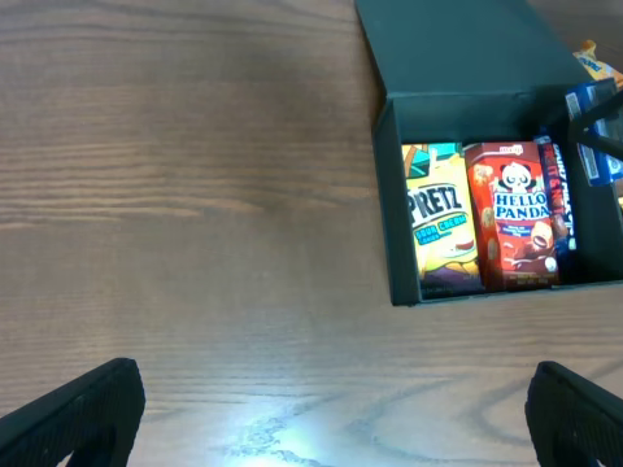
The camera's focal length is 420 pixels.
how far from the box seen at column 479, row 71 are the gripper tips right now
About 37.9 cm.
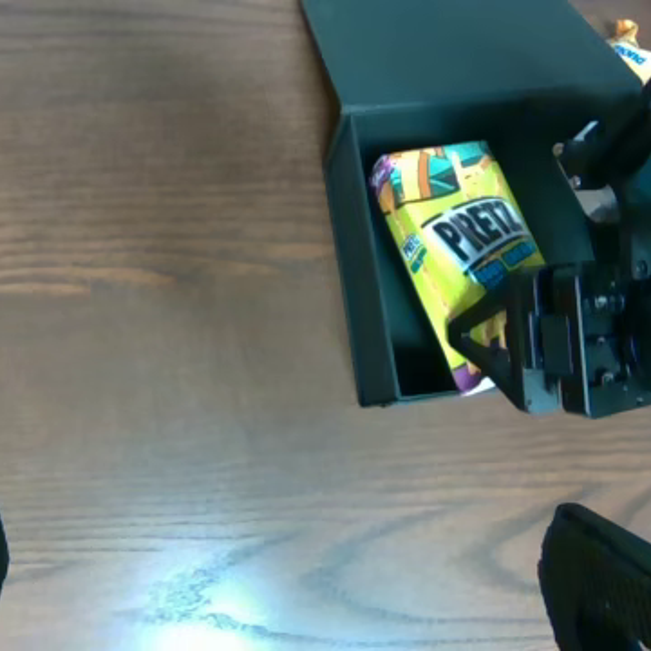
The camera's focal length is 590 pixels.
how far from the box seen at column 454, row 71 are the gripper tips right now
About 37.7 cm.
